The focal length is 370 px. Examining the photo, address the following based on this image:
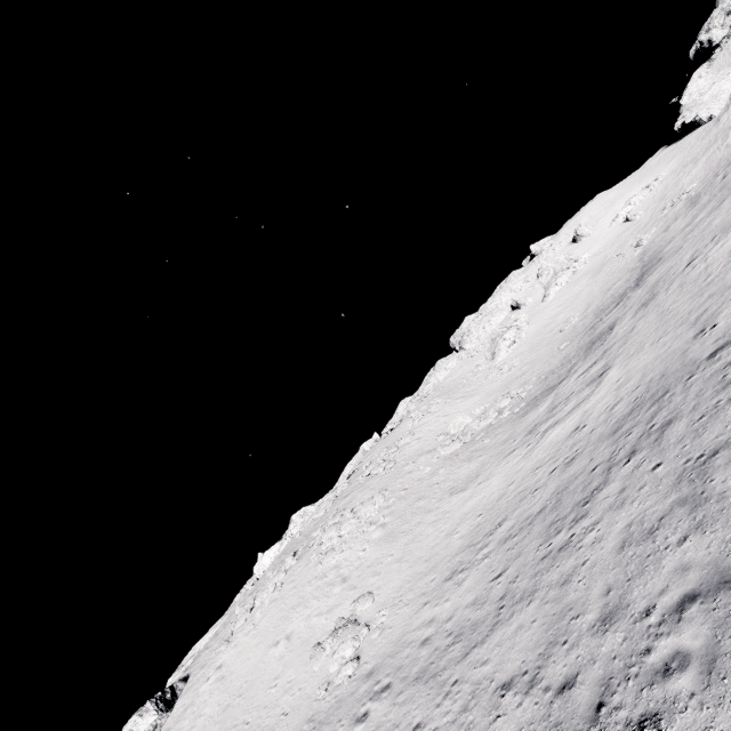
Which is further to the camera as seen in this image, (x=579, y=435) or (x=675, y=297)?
(x=675, y=297)

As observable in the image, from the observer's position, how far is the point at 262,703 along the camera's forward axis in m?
19.4

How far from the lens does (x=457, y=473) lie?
87.4 feet

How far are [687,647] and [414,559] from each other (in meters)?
15.9

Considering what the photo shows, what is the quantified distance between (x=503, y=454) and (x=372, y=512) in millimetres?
11857

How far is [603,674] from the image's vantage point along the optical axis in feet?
24.1

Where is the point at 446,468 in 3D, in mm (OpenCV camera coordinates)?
(6303, 8091, 28609)

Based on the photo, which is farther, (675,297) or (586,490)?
(675,297)

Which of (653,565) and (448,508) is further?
(448,508)

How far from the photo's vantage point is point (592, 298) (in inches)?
1777

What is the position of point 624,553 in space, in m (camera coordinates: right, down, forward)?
(6.69, 4.86, 9.45)

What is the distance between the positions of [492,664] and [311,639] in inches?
591

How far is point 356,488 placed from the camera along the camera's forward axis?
39.2 metres

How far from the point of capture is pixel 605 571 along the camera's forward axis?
9.50 metres

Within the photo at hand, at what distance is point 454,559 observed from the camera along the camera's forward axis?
17844mm

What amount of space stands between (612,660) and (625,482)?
19.4 feet

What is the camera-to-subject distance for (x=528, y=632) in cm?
1012

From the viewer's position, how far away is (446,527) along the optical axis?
21484 mm

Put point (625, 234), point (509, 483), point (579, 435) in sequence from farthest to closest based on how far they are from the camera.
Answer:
1. point (625, 234)
2. point (509, 483)
3. point (579, 435)

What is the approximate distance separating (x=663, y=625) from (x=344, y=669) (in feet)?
46.3

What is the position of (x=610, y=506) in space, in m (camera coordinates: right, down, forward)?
(7.66, 4.41, 11.42)

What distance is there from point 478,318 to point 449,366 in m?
14.9

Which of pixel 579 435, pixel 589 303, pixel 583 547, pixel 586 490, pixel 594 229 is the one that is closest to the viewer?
pixel 583 547
